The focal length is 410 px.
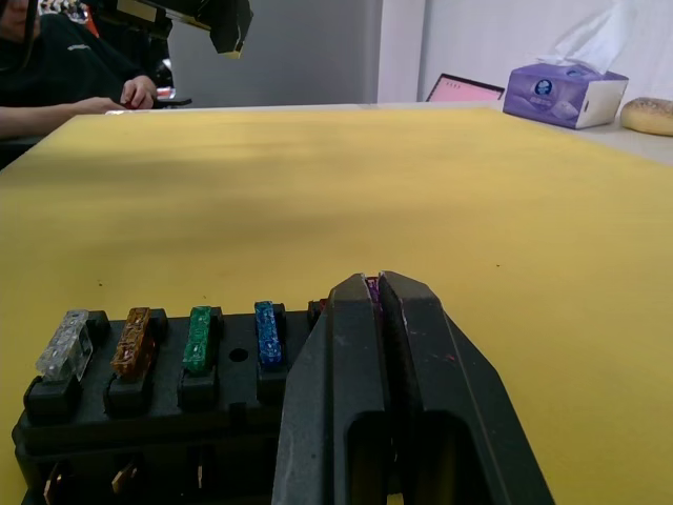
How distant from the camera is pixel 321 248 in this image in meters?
0.195

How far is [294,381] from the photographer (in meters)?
0.068

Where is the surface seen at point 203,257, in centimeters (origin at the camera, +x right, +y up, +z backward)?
(-6.0, -0.2, -18.6)

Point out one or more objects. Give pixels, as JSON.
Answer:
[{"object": "person", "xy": [63, 74]}]

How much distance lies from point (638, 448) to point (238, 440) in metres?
0.102

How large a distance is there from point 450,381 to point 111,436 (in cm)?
7.6

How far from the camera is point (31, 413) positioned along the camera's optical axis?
0.091m

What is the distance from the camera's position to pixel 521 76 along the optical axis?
579 millimetres

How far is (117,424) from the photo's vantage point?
0.296 ft

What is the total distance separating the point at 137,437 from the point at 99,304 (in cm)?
8.1

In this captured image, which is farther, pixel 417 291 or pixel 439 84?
pixel 439 84

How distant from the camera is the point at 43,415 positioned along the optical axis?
0.091 m

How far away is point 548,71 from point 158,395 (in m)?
0.635

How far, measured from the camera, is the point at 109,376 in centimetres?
10.3

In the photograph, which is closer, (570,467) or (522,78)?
(570,467)

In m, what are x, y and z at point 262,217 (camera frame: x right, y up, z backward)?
(-0.040, 0.018, -0.223)

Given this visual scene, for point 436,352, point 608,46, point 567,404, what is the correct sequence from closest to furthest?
point 436,352 < point 567,404 < point 608,46

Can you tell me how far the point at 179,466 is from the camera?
97 mm
